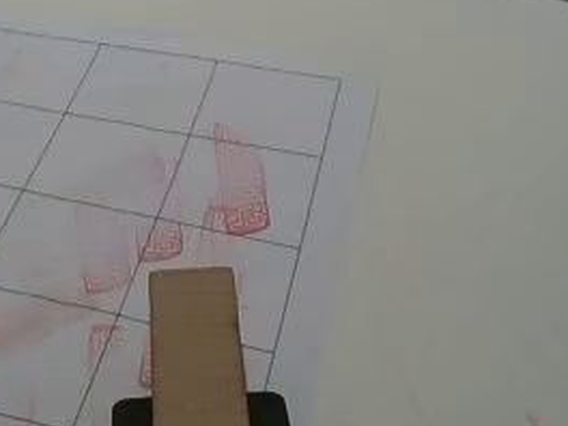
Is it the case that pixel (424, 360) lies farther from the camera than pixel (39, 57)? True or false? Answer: false
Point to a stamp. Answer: (196, 390)
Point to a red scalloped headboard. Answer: no red scalloped headboard visible
